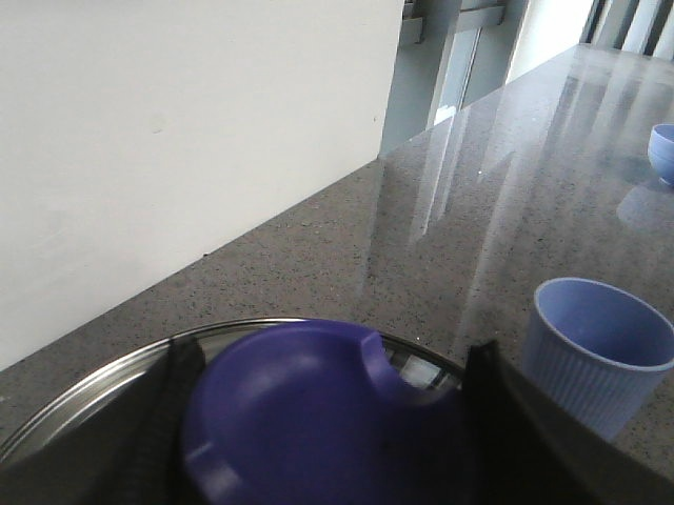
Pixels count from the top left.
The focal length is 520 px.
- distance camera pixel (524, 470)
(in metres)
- approx. 0.079m
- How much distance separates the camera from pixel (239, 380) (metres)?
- approx. 0.101m
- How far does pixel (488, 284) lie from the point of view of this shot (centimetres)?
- approx. 53.2cm
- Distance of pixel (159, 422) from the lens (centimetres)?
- approx. 8.3cm
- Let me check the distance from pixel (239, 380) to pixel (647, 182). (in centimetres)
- approx. 91.1cm
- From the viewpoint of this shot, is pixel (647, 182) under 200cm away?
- yes
